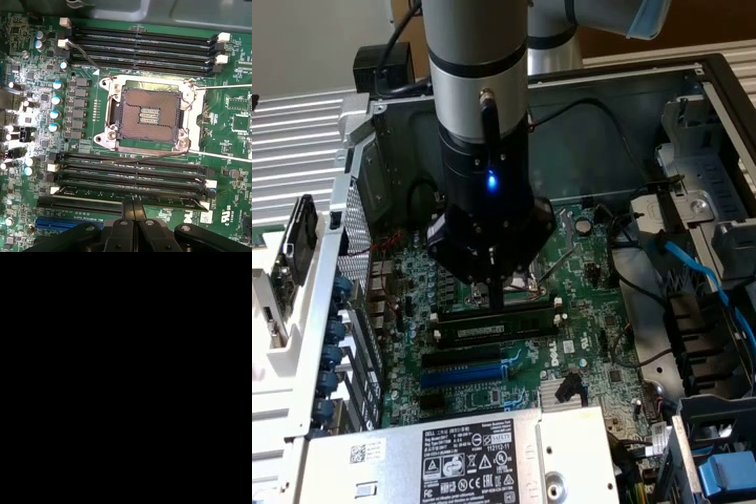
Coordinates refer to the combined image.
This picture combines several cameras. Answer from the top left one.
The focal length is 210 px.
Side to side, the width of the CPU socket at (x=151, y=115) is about 6 cm.
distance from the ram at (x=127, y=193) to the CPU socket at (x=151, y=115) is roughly 8 cm
